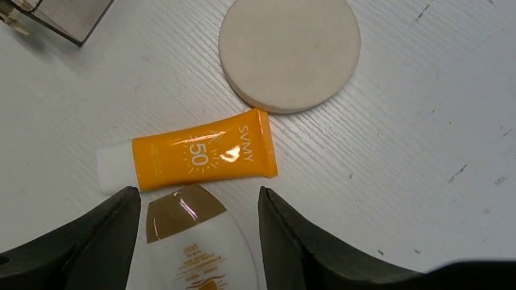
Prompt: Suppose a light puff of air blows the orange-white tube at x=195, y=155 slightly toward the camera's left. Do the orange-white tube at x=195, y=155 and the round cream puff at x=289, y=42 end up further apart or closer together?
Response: further apart

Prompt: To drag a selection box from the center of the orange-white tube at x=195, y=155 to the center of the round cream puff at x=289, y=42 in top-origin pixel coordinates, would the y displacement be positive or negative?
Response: negative

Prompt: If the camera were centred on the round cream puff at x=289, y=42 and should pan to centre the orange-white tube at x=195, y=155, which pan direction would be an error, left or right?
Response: right

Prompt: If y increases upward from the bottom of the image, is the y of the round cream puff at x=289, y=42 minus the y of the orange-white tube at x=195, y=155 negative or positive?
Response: positive

